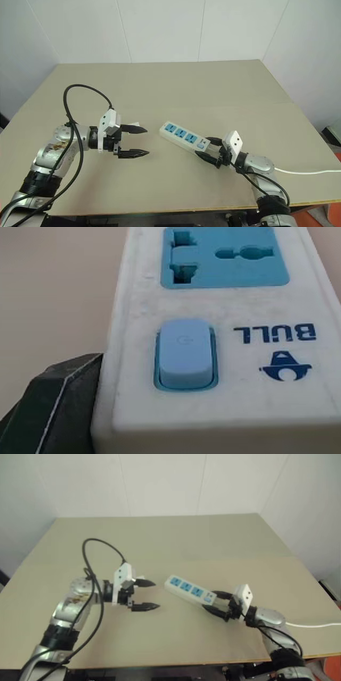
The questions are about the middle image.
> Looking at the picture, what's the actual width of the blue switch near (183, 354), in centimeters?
Close to 1.1 cm.
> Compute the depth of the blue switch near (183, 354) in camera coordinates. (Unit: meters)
The blue switch near (183, 354) sits about 0.084 m away.
